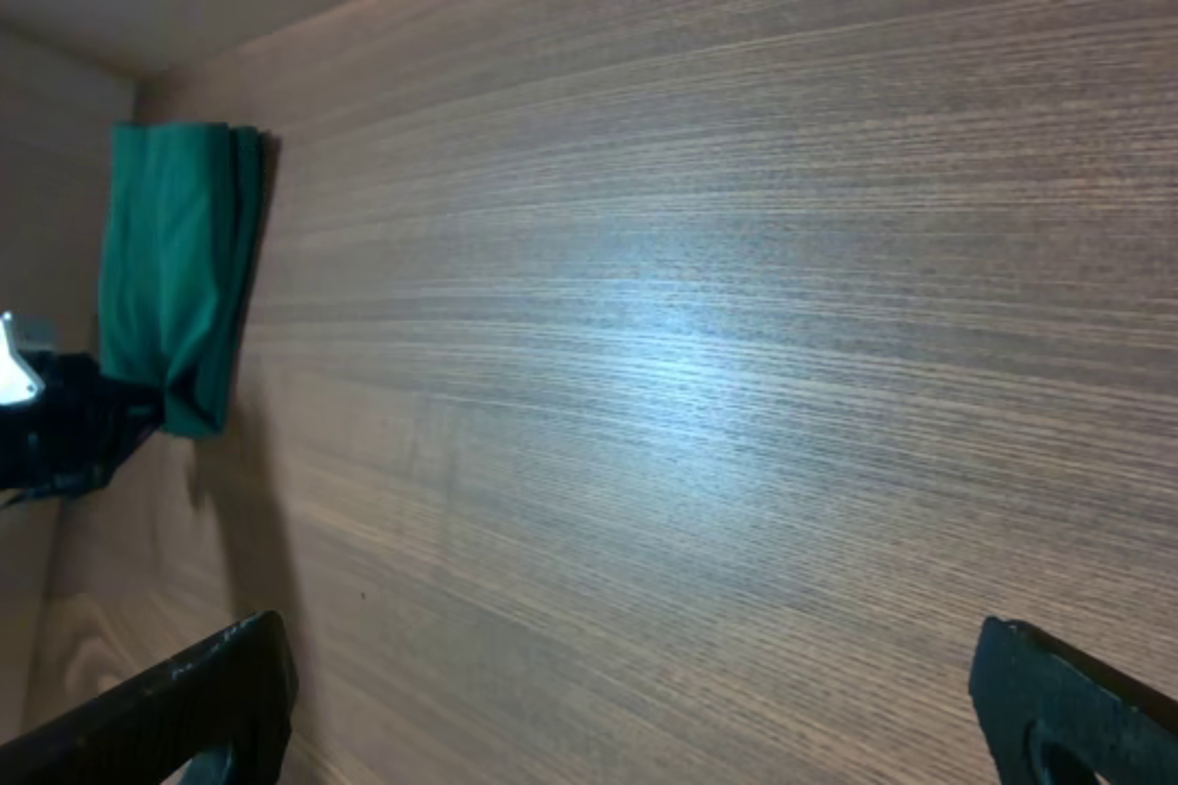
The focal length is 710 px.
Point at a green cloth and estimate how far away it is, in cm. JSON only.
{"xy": [188, 164], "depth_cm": 54.8}
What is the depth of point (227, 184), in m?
0.549
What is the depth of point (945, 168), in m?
0.255
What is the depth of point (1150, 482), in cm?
20.9
